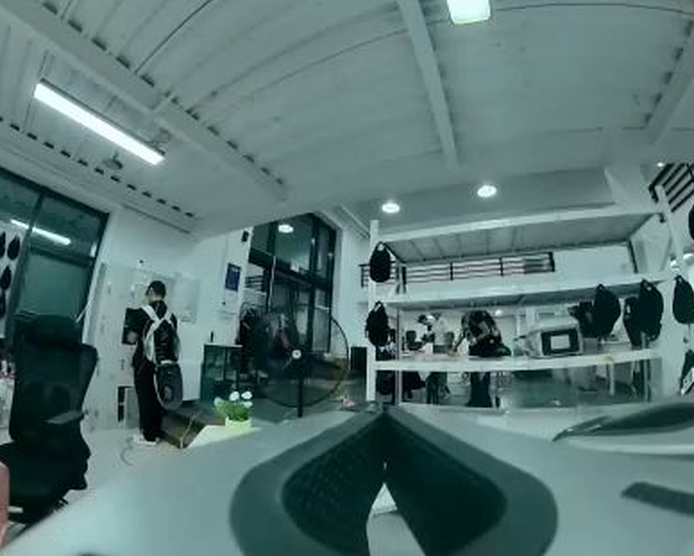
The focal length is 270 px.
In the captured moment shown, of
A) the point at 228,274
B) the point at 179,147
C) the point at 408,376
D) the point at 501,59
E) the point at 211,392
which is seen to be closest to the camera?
the point at 501,59

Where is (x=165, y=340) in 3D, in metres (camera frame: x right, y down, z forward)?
(-1.870, 0.633, 2.518)

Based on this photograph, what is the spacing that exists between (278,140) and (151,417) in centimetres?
304.0

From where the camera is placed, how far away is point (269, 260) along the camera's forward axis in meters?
5.888

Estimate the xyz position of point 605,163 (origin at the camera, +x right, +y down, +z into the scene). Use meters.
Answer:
(2.264, -1.043, 1.656)

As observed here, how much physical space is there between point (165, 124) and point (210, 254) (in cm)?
269.3

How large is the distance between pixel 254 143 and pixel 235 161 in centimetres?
26.0

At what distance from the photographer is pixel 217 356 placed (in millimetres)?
4032

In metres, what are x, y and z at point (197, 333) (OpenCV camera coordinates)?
(-2.064, 0.755, 3.506)

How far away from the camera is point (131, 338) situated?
2.308 metres

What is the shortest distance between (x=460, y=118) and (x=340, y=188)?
138.6 centimetres

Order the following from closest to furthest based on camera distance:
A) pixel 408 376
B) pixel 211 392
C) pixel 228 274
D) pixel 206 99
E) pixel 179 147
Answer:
pixel 206 99 < pixel 179 147 < pixel 408 376 < pixel 211 392 < pixel 228 274

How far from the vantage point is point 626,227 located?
1253 millimetres

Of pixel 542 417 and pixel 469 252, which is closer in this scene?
pixel 542 417

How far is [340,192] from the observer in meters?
2.811

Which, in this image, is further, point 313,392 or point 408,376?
point 408,376

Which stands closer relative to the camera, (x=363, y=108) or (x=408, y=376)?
(x=363, y=108)

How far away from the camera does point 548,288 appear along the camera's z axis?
1.247m

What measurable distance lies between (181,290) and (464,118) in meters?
3.887

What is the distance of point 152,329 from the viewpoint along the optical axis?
241.9cm

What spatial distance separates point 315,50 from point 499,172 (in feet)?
5.920

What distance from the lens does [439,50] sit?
4.466ft

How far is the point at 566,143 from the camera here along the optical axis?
1.791m
